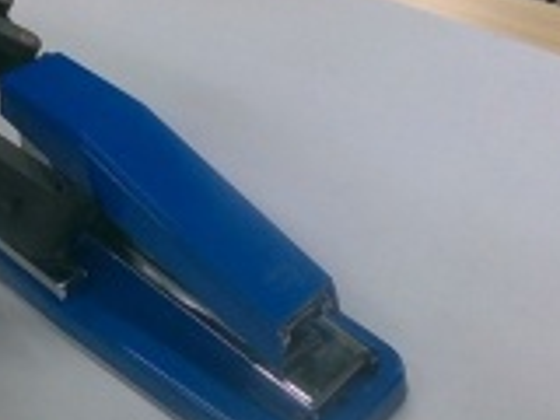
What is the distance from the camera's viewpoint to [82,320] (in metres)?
0.205

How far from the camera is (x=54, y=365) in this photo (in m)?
0.206

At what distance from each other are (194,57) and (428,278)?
6.40 inches

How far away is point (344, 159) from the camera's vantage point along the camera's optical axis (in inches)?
11.27

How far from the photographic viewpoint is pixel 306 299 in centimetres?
18.2

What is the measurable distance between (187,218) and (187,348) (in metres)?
0.035

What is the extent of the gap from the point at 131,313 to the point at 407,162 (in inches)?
5.02

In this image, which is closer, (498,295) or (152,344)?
(152,344)

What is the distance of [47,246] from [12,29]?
77 millimetres

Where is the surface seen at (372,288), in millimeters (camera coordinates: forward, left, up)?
(234, -28, -24)

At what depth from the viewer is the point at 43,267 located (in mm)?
213

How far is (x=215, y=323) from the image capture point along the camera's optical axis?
192mm

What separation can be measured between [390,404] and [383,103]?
154mm

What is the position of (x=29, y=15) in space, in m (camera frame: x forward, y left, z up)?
(0.374, 0.126, 0.098)

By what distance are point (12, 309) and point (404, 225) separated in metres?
0.128

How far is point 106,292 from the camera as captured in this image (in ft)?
0.686

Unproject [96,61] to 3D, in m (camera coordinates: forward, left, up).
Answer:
(0.340, 0.084, 0.067)

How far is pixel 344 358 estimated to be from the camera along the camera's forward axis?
0.630 ft

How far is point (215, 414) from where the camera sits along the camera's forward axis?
186mm
